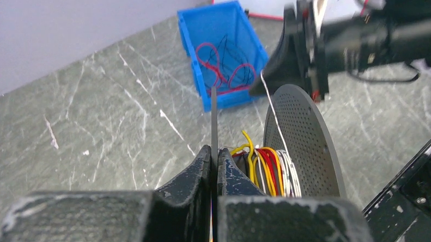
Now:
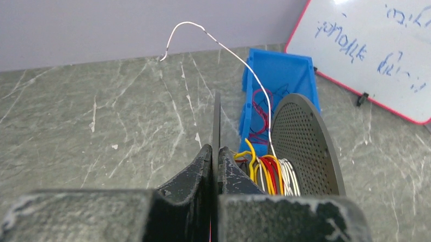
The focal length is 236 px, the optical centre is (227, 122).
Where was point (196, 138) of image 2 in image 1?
[162, 114]
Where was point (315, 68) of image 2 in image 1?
[247, 10]
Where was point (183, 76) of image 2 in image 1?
[125, 64]
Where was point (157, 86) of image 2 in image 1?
[103, 83]
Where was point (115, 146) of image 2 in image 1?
[86, 152]
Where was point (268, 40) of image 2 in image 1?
[195, 0]
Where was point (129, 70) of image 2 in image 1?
[68, 78]
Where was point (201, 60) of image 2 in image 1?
[136, 42]
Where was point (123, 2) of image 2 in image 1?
[27, 8]
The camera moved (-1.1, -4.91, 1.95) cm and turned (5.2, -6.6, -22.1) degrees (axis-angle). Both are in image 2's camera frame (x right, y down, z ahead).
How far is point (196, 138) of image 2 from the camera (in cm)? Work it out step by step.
In image 1: (162, 114)
Lens distortion: small
Corrected for the turn = (162, 114) rotated by (-5.2, 6.6, 22.1) degrees = (193, 117)
Shift in y = 117 - 138 = -21 px
Pixels from centre = 117 - 122 = -5 px
Depth = (focal length * move down - pixels from centre * move ahead) / shift = (236 * (-4.91) - (-5) * 1.95) / (-21) = (-1158.76 - (-9.75)) / (-21) = -1149.01 / (-21) = 54.7 cm
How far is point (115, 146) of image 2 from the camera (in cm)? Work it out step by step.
In image 1: (86, 152)
Lens distortion: small
Corrected for the turn = (86, 152) rotated by (-5.2, 6.6, 22.1) degrees = (115, 123)
Shift in y = 123 - 146 = -23 px
Pixels from centre = 123 - 122 = 1 px
Depth = (focal length * move down - pixels from centre * move ahead) / shift = (236 * (-4.91) - 1 * 1.95) / (-23) = (-1158.76 - 1.95) / (-23) = -1160.71 / (-23) = 50.5 cm
